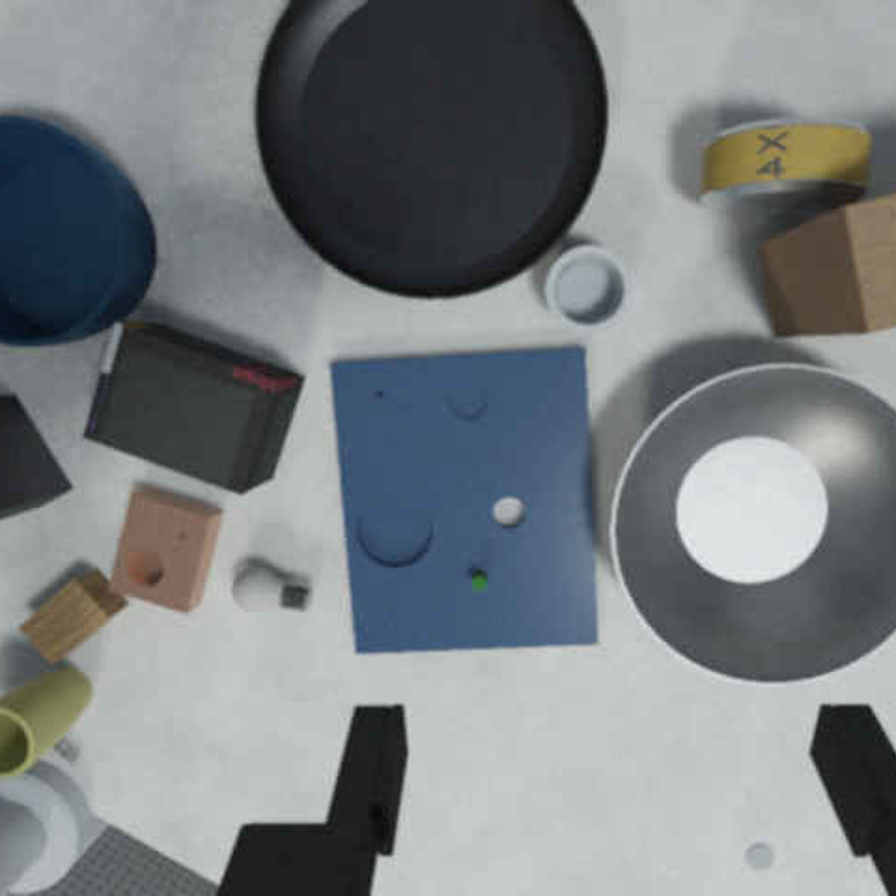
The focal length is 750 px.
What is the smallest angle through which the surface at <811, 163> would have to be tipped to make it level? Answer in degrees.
1

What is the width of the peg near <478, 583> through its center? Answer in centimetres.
0.9

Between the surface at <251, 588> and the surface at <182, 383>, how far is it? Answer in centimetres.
13.4

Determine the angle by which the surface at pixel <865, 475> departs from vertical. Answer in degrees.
53

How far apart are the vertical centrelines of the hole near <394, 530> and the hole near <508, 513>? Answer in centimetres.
7.4

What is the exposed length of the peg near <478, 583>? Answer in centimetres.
1.4

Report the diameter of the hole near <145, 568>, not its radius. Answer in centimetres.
2.4

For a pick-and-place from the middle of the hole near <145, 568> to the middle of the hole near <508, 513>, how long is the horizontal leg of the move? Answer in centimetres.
23.3

